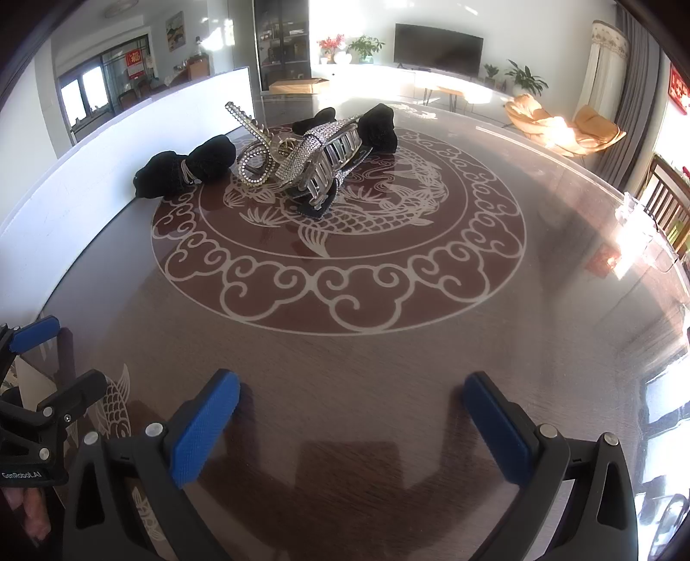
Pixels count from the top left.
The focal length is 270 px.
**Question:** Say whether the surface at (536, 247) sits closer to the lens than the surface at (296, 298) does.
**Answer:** No.

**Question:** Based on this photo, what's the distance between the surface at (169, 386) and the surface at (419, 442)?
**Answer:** 12.4 centimeters.

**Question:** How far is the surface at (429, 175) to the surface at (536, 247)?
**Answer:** 11.8 centimeters.

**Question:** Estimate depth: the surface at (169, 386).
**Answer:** 10.9 centimeters.

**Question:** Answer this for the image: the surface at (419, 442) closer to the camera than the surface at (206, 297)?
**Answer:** Yes.

